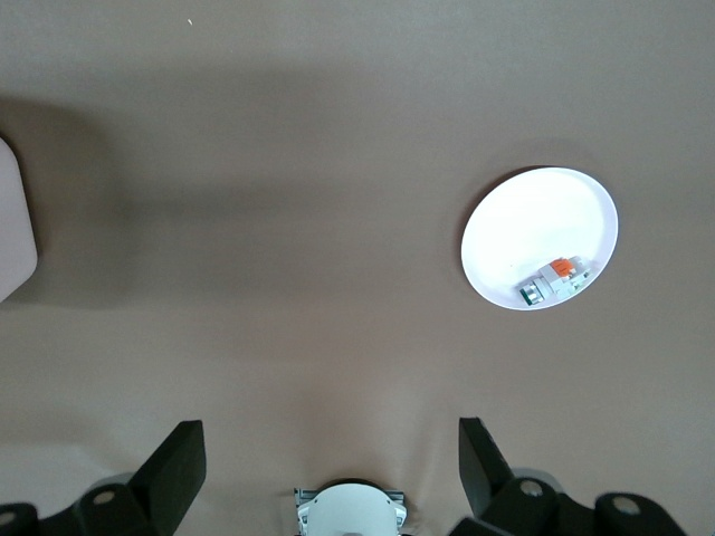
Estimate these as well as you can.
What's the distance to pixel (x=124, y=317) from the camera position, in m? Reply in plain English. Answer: The depth is 0.579 meters.
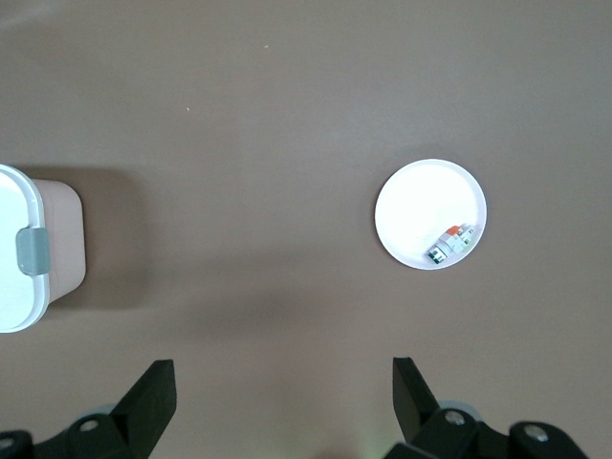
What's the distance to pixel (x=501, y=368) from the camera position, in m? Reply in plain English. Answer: The depth is 0.661 meters.
